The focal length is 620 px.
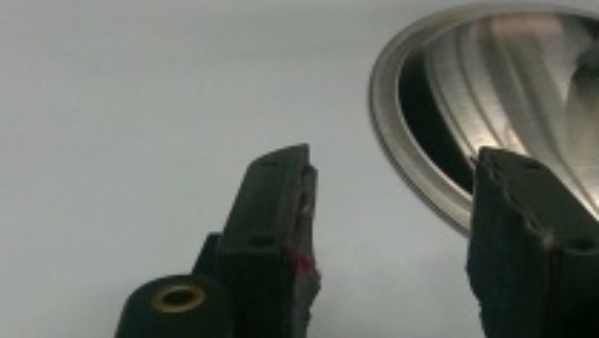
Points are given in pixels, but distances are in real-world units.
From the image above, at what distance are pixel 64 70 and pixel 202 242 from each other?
3.42 inches

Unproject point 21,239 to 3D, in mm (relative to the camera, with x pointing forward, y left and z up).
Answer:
(154, 67, -17)

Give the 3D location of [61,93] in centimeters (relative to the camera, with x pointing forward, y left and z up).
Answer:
(19.6, 7.3, 2.3)

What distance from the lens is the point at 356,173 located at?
0.582ft

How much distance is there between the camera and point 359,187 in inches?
6.83

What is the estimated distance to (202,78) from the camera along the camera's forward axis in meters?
0.205

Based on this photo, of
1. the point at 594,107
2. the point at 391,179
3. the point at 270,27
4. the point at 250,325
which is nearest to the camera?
the point at 250,325

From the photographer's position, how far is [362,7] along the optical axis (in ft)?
0.809

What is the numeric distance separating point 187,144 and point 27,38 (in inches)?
3.07

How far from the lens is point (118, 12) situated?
0.761 feet

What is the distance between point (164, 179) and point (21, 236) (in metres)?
0.038

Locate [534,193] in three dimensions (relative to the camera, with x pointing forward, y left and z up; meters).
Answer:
(0.086, -0.033, -0.003)

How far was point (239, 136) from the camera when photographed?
0.611 feet

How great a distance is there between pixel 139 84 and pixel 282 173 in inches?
4.92

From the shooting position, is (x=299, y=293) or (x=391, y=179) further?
(x=391, y=179)

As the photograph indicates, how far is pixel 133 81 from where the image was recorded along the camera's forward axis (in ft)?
0.664

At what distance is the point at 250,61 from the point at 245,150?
0.148 feet

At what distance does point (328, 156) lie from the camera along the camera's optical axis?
0.182 metres

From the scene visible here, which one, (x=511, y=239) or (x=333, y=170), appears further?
(x=333, y=170)

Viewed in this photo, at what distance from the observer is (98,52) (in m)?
0.212

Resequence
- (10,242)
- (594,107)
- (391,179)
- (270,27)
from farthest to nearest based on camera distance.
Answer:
(270,27)
(594,107)
(391,179)
(10,242)

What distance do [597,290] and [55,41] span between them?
0.195 metres

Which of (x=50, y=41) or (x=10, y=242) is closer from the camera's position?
(x=10, y=242)
